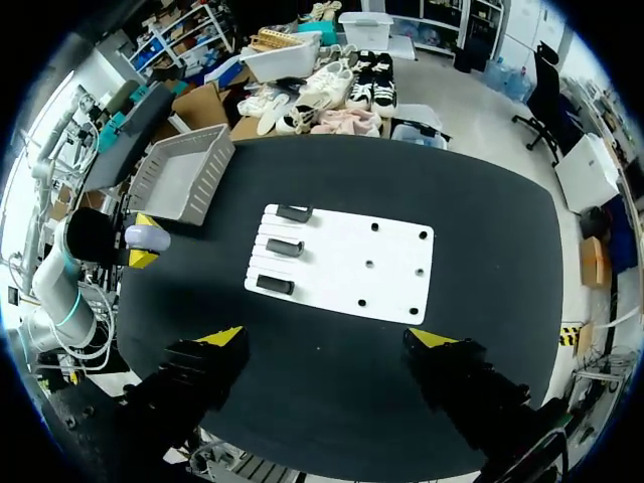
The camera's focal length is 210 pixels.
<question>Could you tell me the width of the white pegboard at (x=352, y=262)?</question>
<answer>160 mm.</answer>
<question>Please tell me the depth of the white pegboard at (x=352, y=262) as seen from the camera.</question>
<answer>329 mm.</answer>
